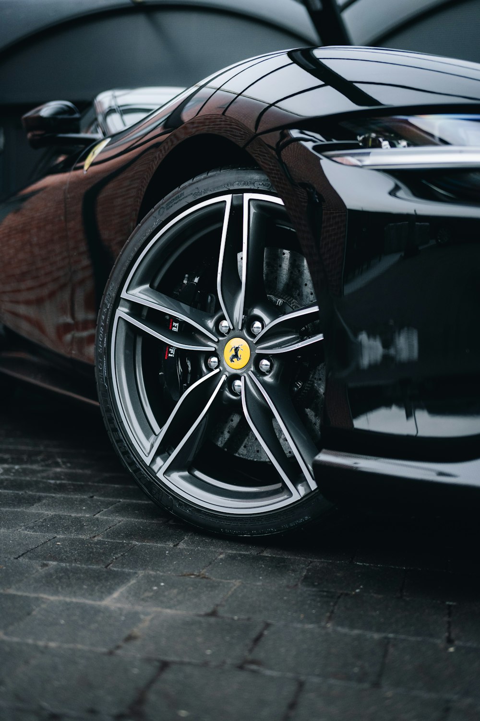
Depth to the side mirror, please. 2.83 meters
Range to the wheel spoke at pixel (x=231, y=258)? 2.10 meters
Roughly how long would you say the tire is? 0.68 meters
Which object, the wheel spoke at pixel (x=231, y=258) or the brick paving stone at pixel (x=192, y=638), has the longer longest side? the wheel spoke
